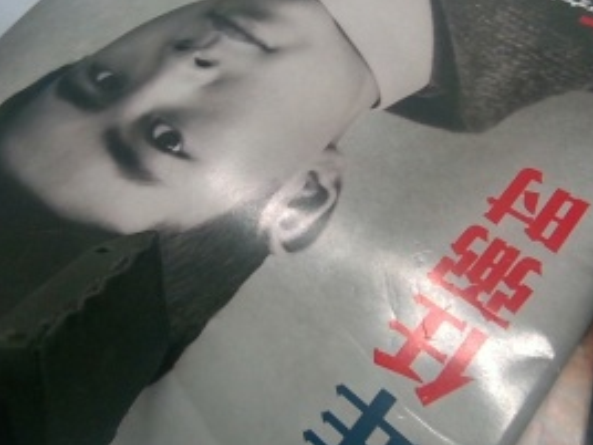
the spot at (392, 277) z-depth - 0.090 m
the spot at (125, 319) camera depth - 0.076 m
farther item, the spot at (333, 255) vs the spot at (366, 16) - The spot at (366, 16)
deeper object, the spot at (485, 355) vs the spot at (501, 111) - The spot at (501, 111)
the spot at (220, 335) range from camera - 0.090 m
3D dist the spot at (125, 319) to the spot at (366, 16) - 0.109 m
